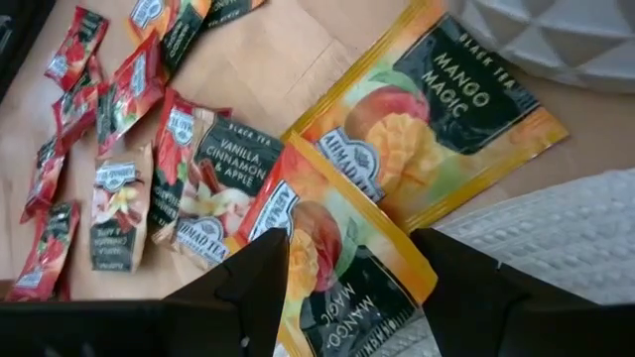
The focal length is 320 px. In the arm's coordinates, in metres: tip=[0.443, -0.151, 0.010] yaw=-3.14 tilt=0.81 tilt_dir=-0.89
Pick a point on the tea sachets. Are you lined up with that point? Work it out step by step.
Tea sachets: pixel (297, 198)
Spot straight below the gripper: (350, 234)
Gap right in the image ≈ -0.019 m
Gap up in the image ≈ 0.014 m
Image right, in the arm's axes = (cos(yaw), sin(yaw)) = (cos(-3.14), sin(-3.14)) = (-1.000, -0.002)
Image up, in the arm's axes = (-sin(yaw), cos(yaw)) = (0.002, -1.000)
Move = gap right × image right + gap up × image up = -0.019 × (-1.000, -0.002) + 0.014 × (0.002, -1.000) = (0.019, -0.014) m
New position = tip + move = (0.443, -0.151) + (0.019, -0.014) = (0.462, -0.165) m
Distance to move = √(0.019² + (-0.014)²) = 0.024 m
Lined up (within 0.02 m)? 0.024 ≥ 0.02, so no
